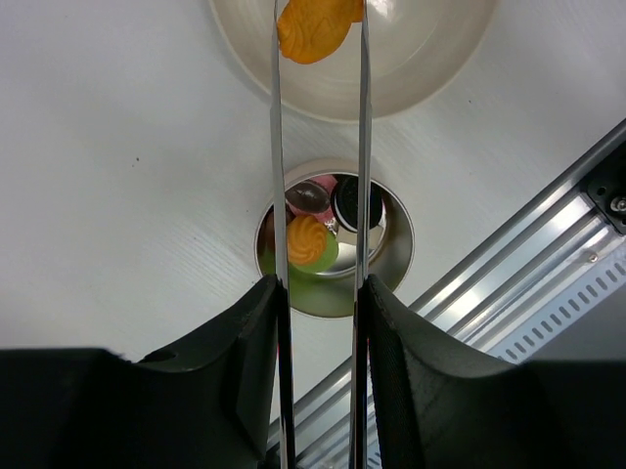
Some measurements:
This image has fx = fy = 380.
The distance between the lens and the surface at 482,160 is 32 centimetres.
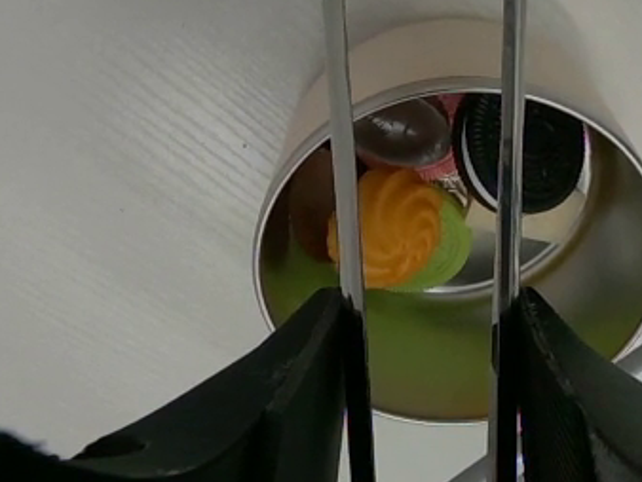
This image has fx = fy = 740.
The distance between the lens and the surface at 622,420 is 8 centimetres.
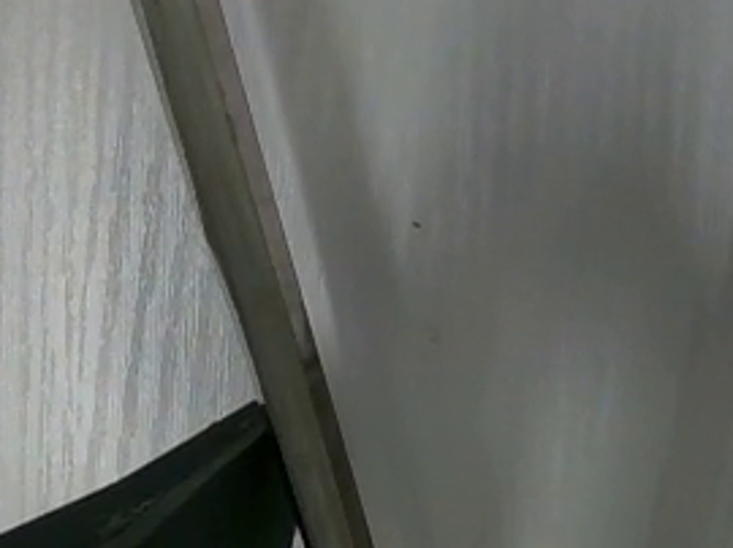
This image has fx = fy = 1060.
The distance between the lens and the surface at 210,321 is 16 centimetres.
